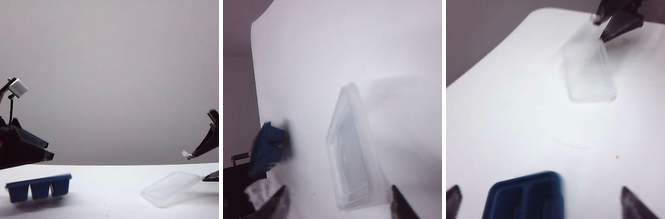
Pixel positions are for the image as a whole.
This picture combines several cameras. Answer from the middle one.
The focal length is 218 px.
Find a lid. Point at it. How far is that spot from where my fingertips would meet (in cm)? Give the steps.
Where the fingertips would meet: pixel (338, 187), depth ≈ 9.6 cm
Lid: pixel (353, 152), depth ≈ 19.2 cm
Forward = object depth − fingertip depth = 19.2 − 9.6 = 9.6 cm
Right of the fingertips ≈ 0.4 cm
Down from the fingertips ≈ 0.6 cm
Straight-line distance = √(forward² + right² + down²) = √(9.6² + 0.4² + 0.6²) = 9.6 cm
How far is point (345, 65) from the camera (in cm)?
19.1
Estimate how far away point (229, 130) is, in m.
2.939
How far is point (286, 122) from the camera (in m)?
0.363
